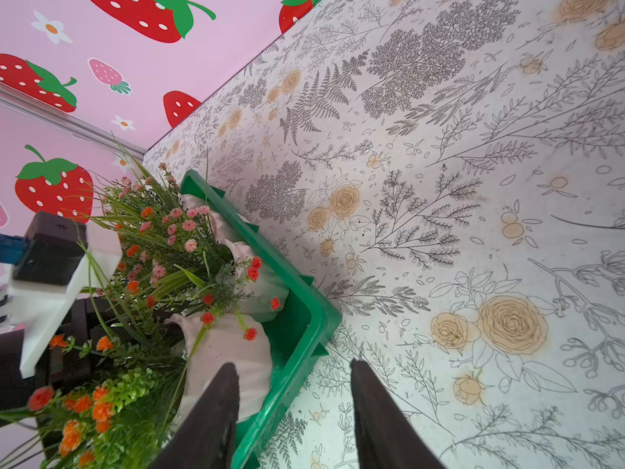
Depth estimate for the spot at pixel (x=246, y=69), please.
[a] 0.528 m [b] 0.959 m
a
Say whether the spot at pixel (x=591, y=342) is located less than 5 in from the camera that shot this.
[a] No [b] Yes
a
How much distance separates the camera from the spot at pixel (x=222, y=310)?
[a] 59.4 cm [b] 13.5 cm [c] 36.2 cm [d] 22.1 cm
d
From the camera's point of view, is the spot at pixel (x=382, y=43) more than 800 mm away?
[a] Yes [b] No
b
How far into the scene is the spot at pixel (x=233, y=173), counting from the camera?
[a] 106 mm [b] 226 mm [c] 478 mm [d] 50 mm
c
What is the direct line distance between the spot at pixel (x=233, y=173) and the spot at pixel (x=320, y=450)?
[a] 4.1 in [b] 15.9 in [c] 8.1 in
b
